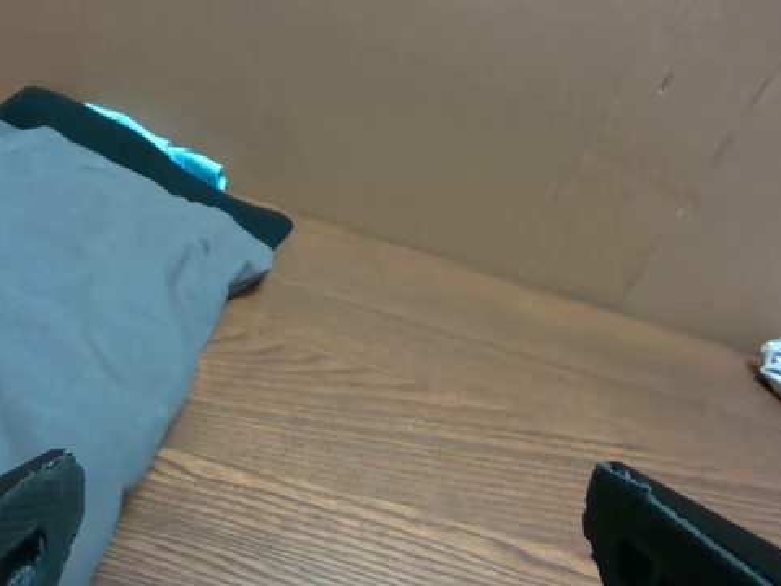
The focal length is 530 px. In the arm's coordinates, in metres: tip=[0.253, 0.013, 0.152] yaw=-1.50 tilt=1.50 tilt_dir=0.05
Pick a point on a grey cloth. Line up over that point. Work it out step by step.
Grey cloth: pixel (28, 279)
Spot straight below the gripper: below the picture
Gap right in the picture: about -0.149 m
Gap up in the picture: about 0.196 m
Picture right, in the arm's axes = (cos(yaw), sin(yaw)) = (cos(-1.50), sin(-1.50)) = (0.071, -0.997)
Picture up, in the arm's axes = (-sin(yaw), cos(yaw)) = (0.997, 0.071)
Move = gap right * picture right + gap up * picture up = -0.149 * (0.071, -0.997) + 0.196 * (0.997, 0.071) = (0.185, 0.162) m
New position = tip + move = (0.253, 0.013) + (0.185, 0.162) = (0.438, 0.175) m
Distance to move = sqrt(0.185^2 + 0.162^2) = 0.246 m
Already lined up (within 0.02 m)? 0.246 >= 0.02, so no
